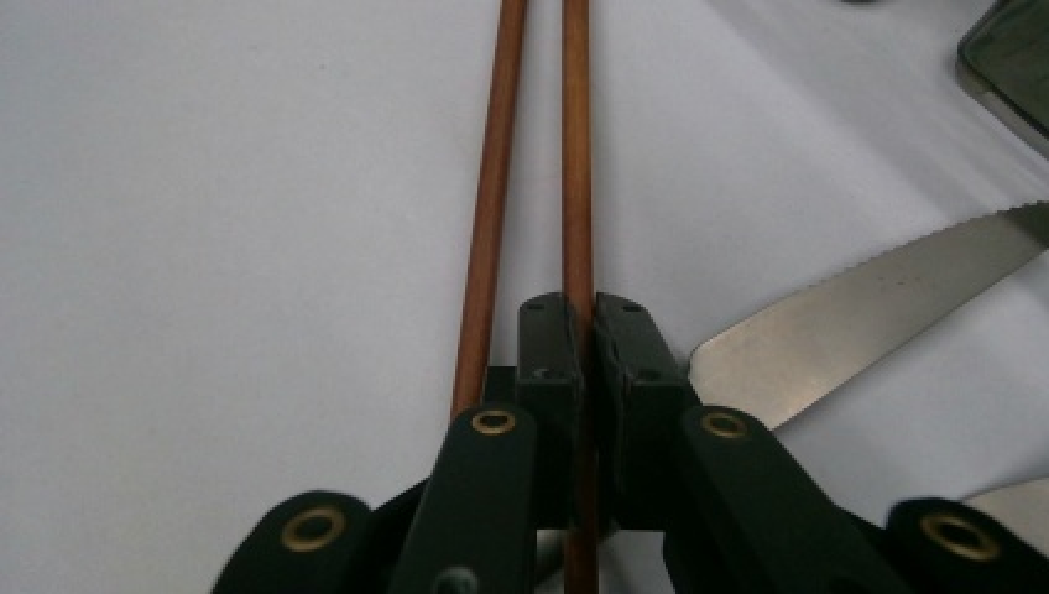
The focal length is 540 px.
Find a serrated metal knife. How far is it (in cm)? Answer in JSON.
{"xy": [864, 308], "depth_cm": 10.9}
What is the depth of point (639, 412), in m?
0.072
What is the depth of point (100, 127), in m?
0.142
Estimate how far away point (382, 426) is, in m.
0.109
